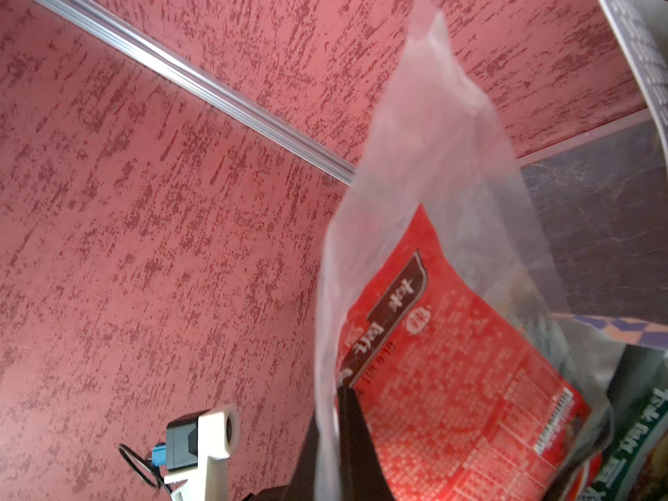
(1) Depth estimate for point (165, 136), please. (Unit: mm) Tell me briefly.
Solution: Maybe 500 mm.
(2) At what distance from the camera does point (294, 478) appear in mm? Tell me briefly.
Solution: 63 mm, roughly.
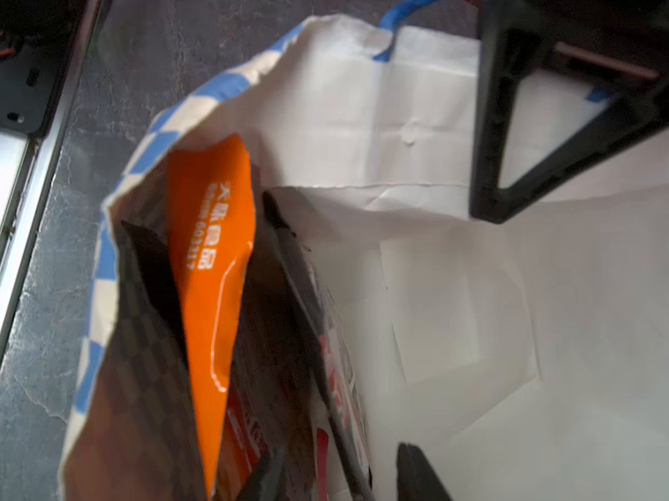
(3) Depth estimate for point (53, 466), please. (Unit: mm) Tell me briefly.
Solution: Maybe 279 mm.
(4) At what distance from the camera does point (91, 40) appear in mm? Tell me briefly.
Solution: 343 mm, roughly.
